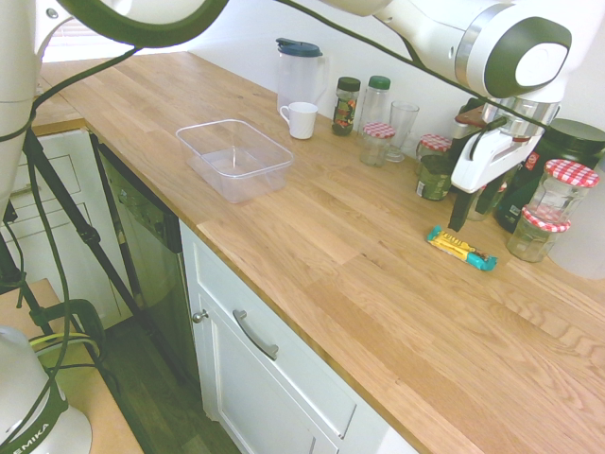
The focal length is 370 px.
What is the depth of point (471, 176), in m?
0.495
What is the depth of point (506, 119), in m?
0.488
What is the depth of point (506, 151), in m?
0.523
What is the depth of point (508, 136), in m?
0.494
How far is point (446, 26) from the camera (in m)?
0.438
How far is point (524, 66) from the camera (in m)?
0.392
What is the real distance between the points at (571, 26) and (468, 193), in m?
0.229
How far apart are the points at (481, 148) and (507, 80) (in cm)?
9.8
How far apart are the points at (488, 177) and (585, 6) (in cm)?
21.4
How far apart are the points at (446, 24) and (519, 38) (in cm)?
9.4
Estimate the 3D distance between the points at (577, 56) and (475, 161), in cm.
15.6
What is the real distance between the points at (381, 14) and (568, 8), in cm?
19.9
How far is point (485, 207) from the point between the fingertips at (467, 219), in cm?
4.3
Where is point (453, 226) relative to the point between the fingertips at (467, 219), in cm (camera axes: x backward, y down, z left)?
3.0, 1.2, 3.7
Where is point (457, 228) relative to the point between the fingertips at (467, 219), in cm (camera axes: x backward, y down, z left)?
3.4, 1.5, 3.3
